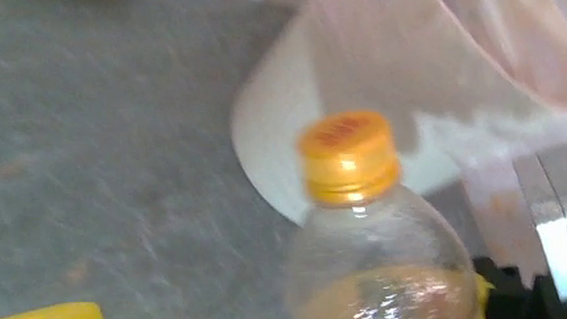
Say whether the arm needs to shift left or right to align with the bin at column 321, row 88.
Pretty sure it's left.

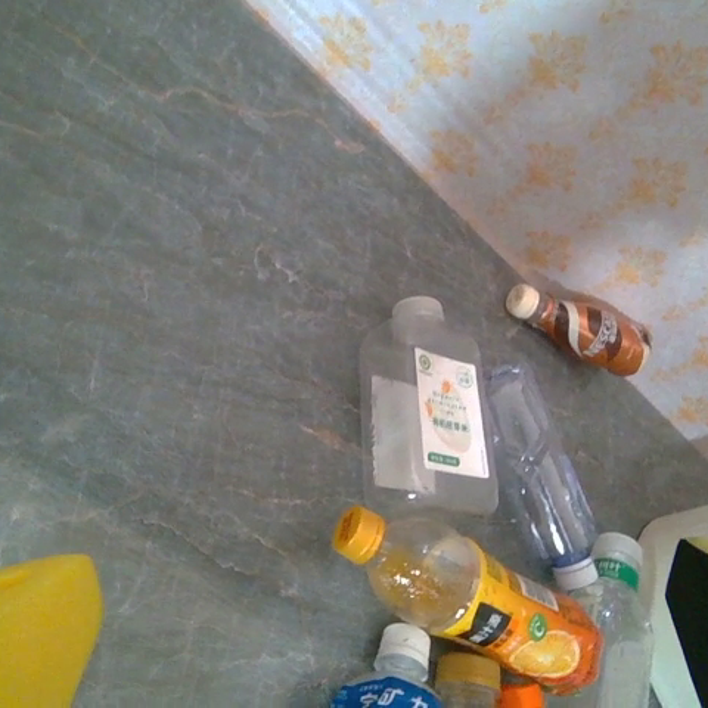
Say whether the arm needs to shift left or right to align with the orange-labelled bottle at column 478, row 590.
Pretty sure it's right.

